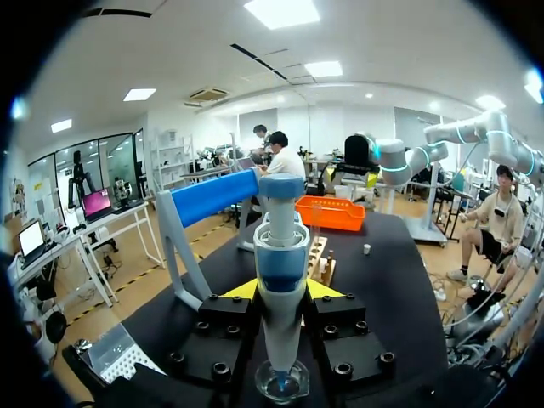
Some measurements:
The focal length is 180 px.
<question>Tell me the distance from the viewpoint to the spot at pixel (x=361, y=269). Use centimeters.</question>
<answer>Approximately 45.9 centimeters.</answer>
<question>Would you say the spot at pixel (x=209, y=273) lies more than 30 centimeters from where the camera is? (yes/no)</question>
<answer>Yes.</answer>
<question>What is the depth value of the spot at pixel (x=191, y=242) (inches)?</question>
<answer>Approximately 85.4 inches.</answer>
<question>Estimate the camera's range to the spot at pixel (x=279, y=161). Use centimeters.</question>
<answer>Approximately 211.9 centimeters.</answer>
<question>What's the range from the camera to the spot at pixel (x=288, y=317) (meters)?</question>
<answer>Approximately 0.098 meters.</answer>
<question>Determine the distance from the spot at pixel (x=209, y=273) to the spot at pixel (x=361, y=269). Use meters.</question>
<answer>Approximately 0.436 meters.</answer>
